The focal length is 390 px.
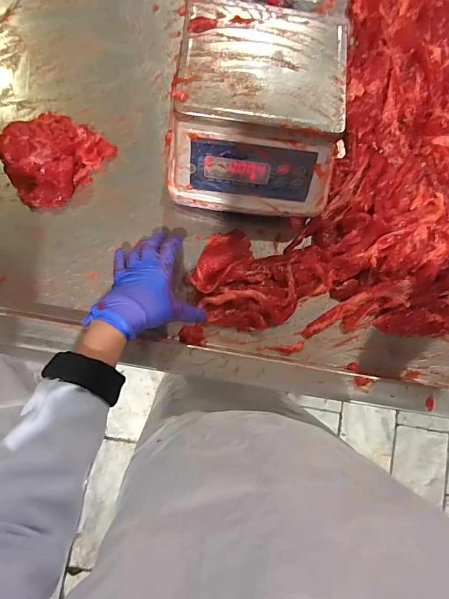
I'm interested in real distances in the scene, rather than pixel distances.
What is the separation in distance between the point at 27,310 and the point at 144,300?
0.23m

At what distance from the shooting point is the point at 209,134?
18.99 inches

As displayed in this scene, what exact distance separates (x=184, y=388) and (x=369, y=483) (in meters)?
0.49

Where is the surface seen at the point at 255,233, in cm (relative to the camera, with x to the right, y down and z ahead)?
(4.9, -10.0, 59.0)

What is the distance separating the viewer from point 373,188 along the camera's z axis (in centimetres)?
58.3

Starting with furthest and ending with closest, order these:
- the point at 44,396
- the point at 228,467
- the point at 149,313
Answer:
1. the point at 149,313
2. the point at 44,396
3. the point at 228,467

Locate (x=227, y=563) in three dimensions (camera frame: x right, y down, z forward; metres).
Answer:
(0.002, 0.119, 0.182)

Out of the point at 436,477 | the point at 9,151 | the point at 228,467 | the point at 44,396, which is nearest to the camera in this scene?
the point at 228,467

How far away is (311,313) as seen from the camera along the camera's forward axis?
0.58 m

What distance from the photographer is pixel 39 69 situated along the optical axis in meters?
0.62

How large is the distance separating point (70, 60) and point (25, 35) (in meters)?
0.08

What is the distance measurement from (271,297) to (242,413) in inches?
6.38

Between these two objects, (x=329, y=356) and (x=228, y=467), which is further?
(x=329, y=356)

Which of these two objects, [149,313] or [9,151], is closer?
[149,313]

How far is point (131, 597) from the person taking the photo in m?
0.19

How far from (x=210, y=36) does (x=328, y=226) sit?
298 mm

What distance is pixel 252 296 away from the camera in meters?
0.55

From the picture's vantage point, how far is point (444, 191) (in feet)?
1.81

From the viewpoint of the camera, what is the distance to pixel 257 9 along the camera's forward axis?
48.4cm

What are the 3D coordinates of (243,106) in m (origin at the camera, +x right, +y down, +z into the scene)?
(0.023, -0.230, 0.457)

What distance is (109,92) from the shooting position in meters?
0.61

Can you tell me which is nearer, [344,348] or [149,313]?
[149,313]

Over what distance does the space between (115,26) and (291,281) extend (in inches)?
20.14
